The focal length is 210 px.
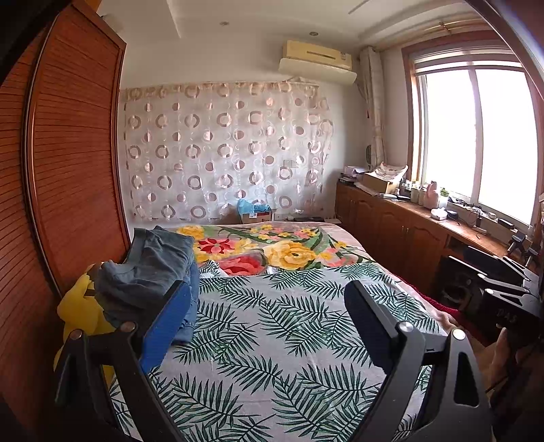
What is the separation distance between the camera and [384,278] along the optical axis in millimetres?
525

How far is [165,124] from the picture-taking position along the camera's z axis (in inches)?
67.84

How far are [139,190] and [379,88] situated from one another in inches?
109.07

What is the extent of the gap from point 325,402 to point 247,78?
2.353 metres

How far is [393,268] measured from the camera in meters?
1.502

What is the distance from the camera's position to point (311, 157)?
2.124 meters

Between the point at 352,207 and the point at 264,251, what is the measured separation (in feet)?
4.193

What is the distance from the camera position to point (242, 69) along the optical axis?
5.528 feet

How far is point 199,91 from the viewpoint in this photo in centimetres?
168.4

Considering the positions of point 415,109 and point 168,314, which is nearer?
point 168,314

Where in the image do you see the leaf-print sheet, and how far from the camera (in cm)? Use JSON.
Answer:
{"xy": [272, 340], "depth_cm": 35.3}

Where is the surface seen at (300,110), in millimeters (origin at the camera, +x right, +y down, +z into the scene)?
(354, -1232, 1934)

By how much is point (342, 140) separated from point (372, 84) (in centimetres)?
77.6

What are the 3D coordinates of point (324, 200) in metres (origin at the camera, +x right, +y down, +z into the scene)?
(0.651, -0.319, 2.320)

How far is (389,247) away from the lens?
61.38 inches

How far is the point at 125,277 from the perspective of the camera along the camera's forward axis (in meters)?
0.304

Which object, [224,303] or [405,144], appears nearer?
[224,303]

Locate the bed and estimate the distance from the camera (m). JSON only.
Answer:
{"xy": [306, 245], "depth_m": 1.298}

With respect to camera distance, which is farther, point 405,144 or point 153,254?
point 405,144
